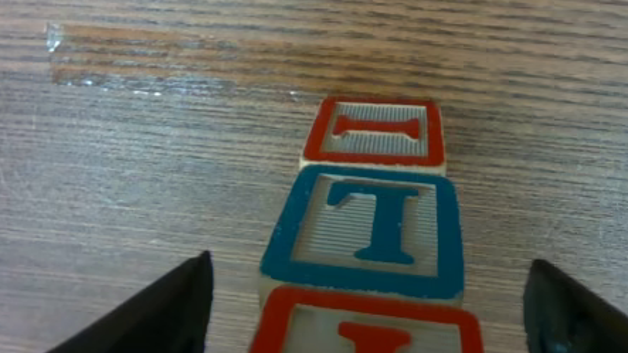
L/R offset to the cube at (333,331)	0.4 cm left
